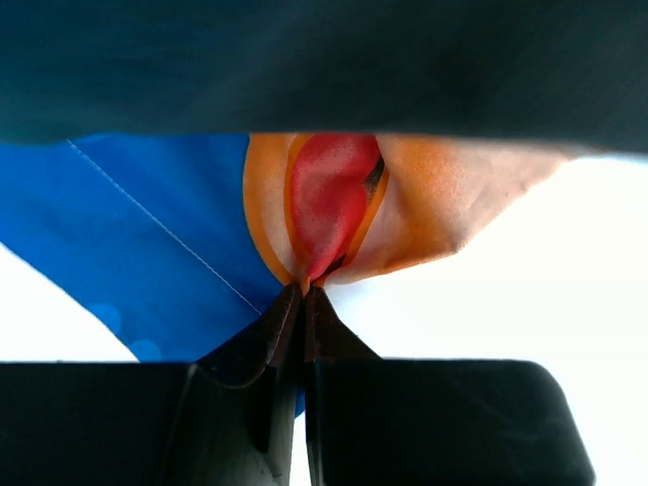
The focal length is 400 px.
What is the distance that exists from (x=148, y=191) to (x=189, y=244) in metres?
0.024

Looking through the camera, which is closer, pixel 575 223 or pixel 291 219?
pixel 291 219

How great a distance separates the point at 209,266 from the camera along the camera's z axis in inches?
5.85

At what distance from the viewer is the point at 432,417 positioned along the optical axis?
31 millimetres

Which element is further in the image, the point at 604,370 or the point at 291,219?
the point at 604,370

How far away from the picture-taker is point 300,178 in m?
0.140

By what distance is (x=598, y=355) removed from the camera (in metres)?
0.181

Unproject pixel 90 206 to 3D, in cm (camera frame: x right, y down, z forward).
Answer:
(-8.4, -1.6, 14.4)

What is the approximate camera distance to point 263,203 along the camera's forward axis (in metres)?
0.141

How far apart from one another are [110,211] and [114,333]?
0.155 ft

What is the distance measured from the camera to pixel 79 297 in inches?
5.79

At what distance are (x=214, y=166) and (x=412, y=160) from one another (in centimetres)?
7.0

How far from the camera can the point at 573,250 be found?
0.540 ft

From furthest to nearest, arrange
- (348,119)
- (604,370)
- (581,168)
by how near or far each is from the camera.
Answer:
(604,370), (581,168), (348,119)

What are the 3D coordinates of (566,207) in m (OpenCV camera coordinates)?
(0.101, -0.017, 0.160)

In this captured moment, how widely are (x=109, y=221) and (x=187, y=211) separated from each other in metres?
0.030

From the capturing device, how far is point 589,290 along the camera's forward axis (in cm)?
17.1

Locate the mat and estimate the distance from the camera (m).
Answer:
(152, 233), 0.147 m
